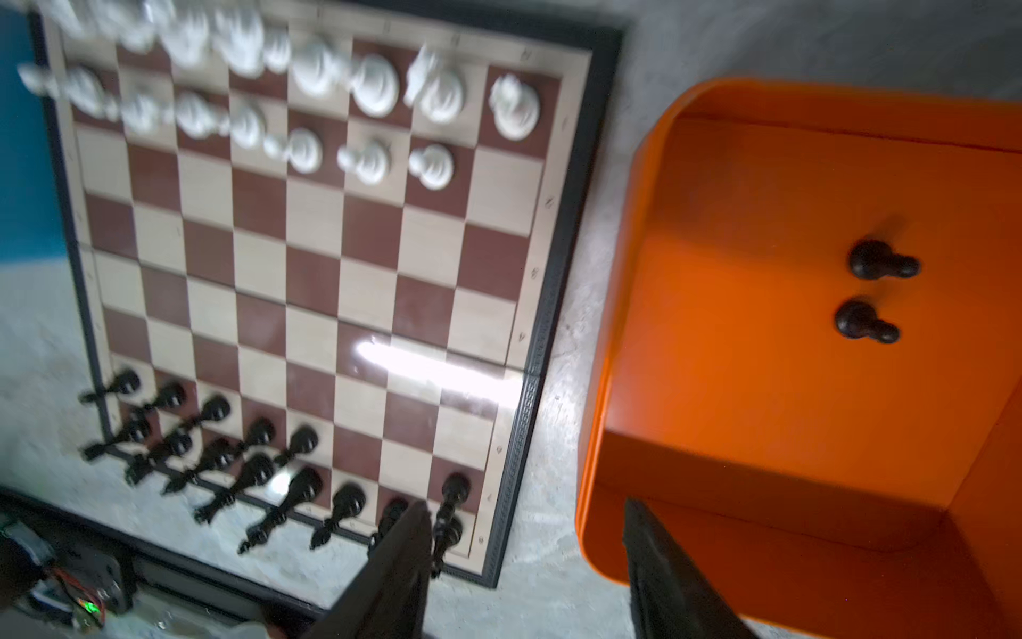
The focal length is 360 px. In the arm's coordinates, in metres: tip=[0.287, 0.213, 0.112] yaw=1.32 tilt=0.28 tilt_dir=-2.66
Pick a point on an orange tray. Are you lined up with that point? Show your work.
Orange tray: at (821, 458)
Spot straight below the gripper: (557, 360)
Gap right in the image ≈ 0.134 m
Gap up in the image ≈ -0.040 m
Image right, in the arm's axes = (cos(yaw), sin(yaw)) = (cos(1.32), sin(1.32)) = (0.248, 0.969)
Image up, in the arm's axes = (-sin(yaw), cos(yaw)) = (-0.969, 0.248)
Move = gap right · image right + gap up · image up = 0.134 · (0.248, 0.969) + (-0.040) · (-0.969, 0.248) = (0.072, 0.120) m
New position = tip + move = (0.287, 0.213) + (0.072, 0.120) = (0.359, 0.333) m
Length of the move = √(0.072² + 0.120²) = 0.140 m
Lined up (within 0.02 m)? 0.140 ≥ 0.02, so no
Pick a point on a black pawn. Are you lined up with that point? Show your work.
Black pawn: at (349, 498)
Spot straight below the gripper: (557, 360)
Gap right in the image ≈ -0.122 m
Gap up in the image ≈ -0.083 m
Image right, in the arm's axes = (cos(yaw), sin(yaw)) = (cos(1.32), sin(1.32)) = (0.248, 0.969)
Image up, in the arm's axes = (-sin(yaw), cos(yaw)) = (-0.969, 0.248)
Move = gap right · image right + gap up · image up = -0.122 · (0.248, 0.969) + (-0.083) · (-0.969, 0.248) = (0.050, -0.139) m
New position = tip + move = (0.287, 0.213) + (0.050, -0.139) = (0.337, 0.074) m
Length of the move = √(0.050² + (-0.139)²) = 0.148 m
Lined up (within 0.02 m)? 0.148 ≥ 0.02, so no
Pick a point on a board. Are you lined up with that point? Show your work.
Board: at (349, 304)
Spot straight below the gripper: (557, 360)
Gap right in the image ≈ -0.110 m
Gap up in the image ≈ 0.029 m
Image right, in the arm's axes = (cos(yaw), sin(yaw)) = (cos(1.32), sin(1.32)) = (0.248, 0.969)
Image up, in the arm's axes = (-sin(yaw), cos(yaw)) = (-0.969, 0.248)
Move = gap right · image right + gap up · image up = -0.110 · (0.248, 0.969) + 0.029 · (-0.969, 0.248) = (-0.055, -0.099) m
New position = tip + move = (0.287, 0.213) + (-0.055, -0.099) = (0.232, 0.114) m
Length of the move = √((-0.055)² + (-0.099)²) = 0.113 m
Lined up (within 0.02 m)? 0.113 ≥ 0.02, so no
